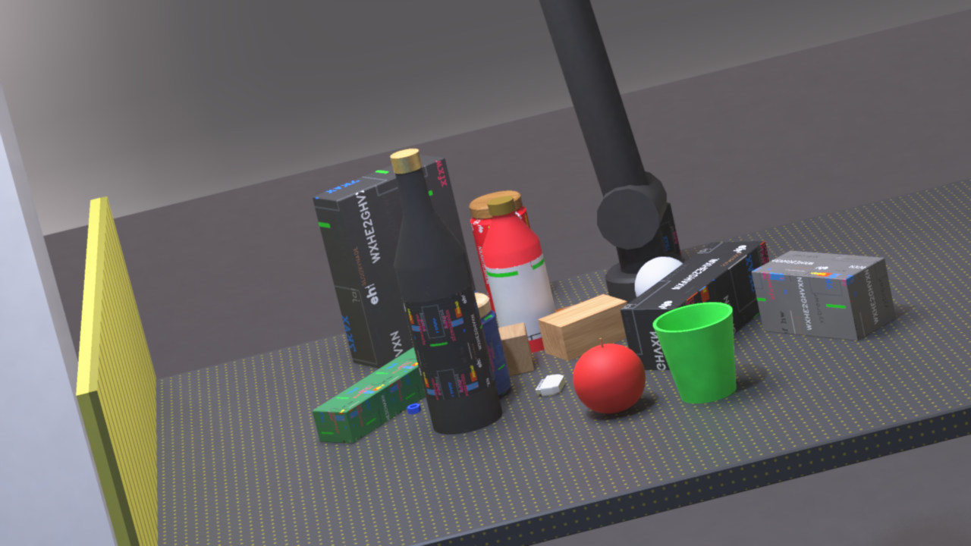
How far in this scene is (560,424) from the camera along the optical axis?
3.084 metres

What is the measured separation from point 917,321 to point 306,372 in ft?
2.411

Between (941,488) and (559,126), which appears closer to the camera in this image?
(941,488)

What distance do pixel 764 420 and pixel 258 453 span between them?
0.583 metres

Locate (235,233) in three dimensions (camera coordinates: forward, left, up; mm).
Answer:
(7378, 623, 99)

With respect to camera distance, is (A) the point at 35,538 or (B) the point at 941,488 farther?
(B) the point at 941,488

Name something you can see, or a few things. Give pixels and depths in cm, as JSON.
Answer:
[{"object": "block", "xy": [582, 327], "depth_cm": 327.7}, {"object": "box", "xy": [824, 295], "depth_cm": 313.6}]

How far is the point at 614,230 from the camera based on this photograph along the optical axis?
3383 millimetres

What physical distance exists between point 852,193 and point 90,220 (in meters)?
3.361

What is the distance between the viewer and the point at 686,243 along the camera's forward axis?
6.439m

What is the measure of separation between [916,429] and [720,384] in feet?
0.809

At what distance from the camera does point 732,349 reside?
304.7 cm

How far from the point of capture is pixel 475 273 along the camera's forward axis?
258.88 inches

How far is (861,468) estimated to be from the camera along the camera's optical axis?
16.312ft

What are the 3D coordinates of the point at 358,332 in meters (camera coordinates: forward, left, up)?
(3.407, 0.146, -0.068)

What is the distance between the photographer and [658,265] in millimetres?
3323

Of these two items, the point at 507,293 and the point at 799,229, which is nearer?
the point at 507,293

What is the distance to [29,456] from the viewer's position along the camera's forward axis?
4.320 metres
